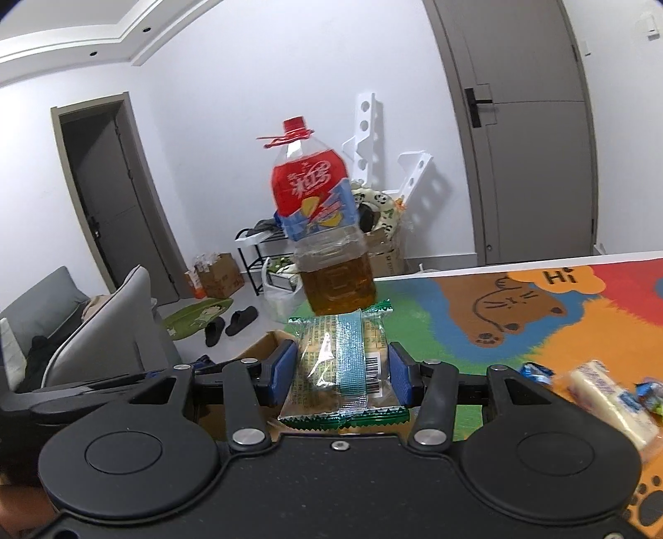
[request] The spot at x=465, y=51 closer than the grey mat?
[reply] not in the image
[request] Less than 0.1 m between the lens and the spot at x=189, y=374?
[reply] yes
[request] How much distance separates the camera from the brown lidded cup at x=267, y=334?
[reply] not visible
